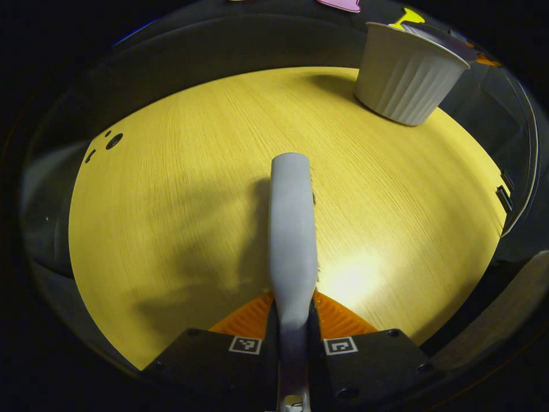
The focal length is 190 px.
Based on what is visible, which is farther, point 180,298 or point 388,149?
point 388,149

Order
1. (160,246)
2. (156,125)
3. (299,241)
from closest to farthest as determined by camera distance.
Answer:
(299,241), (160,246), (156,125)

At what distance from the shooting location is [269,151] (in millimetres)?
224

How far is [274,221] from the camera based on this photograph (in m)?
0.128

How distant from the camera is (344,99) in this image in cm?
28.7

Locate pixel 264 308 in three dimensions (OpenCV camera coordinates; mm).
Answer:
(-9, 80, 109)

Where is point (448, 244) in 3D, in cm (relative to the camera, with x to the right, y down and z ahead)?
(24.0, 6.0, 16.3)

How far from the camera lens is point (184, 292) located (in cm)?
15.3

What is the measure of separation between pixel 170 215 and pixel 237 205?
8.4 centimetres

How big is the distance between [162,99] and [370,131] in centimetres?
46.1

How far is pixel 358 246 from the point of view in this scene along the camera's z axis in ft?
0.566

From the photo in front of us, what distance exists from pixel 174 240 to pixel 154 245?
30 millimetres

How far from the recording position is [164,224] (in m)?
0.185

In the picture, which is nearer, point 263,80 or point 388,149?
point 388,149

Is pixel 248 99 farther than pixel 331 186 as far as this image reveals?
Yes

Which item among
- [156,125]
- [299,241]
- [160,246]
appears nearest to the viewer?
[299,241]

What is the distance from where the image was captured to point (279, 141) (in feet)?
0.763

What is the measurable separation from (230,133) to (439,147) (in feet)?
1.304

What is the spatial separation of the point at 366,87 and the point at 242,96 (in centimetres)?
23.5

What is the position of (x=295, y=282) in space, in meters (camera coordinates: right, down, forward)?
(0.012, 0.055, 0.107)

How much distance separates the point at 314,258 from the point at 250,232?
0.269 feet

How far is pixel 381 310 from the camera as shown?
0.140 metres

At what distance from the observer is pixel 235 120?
25.3 centimetres
